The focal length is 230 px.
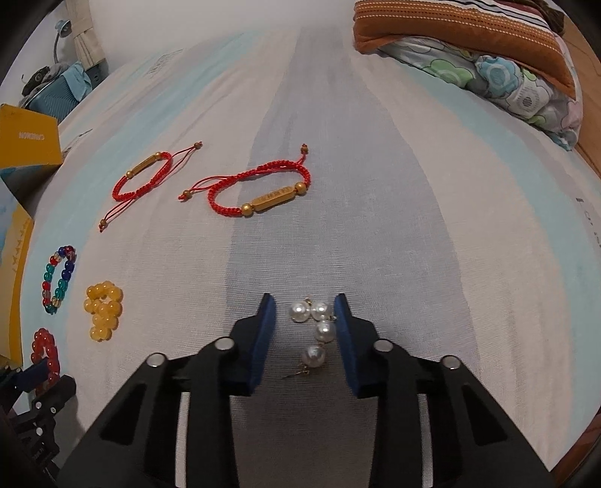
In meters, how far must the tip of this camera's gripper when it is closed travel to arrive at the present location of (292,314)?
0.016

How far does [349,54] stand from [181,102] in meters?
0.456

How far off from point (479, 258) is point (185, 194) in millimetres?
221

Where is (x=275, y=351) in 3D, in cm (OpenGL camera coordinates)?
(-1.6, -5.4, -10.6)

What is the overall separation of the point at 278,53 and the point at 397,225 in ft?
1.947

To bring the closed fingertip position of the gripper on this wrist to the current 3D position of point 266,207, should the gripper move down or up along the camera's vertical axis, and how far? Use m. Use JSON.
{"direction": "up", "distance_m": 0.061}

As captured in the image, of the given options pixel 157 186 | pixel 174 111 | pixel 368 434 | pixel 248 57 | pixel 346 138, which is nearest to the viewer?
pixel 368 434

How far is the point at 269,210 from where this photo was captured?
151mm

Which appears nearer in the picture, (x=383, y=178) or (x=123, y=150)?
(x=383, y=178)

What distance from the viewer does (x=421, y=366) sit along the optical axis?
6.8 cm

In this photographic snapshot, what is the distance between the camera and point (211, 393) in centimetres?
5.3

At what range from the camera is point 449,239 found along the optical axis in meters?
0.141

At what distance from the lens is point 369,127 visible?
0.707 feet

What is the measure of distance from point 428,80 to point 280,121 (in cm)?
44.0

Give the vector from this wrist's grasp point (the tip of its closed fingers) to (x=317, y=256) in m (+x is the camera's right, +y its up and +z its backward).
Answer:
(0.005, 0.029, -0.005)

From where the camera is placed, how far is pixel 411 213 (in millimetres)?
152

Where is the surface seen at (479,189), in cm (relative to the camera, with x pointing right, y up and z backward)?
(16.2, 5.2, -17.0)

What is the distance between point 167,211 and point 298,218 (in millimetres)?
101

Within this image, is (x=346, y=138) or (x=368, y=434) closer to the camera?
(x=368, y=434)

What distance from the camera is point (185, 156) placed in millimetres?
185

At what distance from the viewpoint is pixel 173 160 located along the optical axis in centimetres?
18.7

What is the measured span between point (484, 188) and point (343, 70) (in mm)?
361

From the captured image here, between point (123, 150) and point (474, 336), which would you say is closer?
point (474, 336)

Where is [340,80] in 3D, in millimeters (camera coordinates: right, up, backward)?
(57, 282, -321)

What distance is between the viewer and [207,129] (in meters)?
0.220

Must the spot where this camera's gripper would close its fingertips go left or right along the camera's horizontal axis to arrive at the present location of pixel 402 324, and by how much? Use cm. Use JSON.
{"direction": "right", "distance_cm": 5.1}

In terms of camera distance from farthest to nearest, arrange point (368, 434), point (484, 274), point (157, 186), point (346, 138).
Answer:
point (346, 138), point (157, 186), point (484, 274), point (368, 434)
